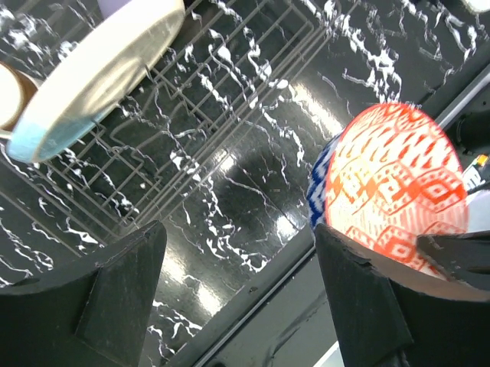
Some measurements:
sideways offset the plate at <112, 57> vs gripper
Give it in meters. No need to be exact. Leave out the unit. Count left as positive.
0.09
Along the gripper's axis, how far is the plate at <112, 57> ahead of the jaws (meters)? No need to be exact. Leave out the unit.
0.11
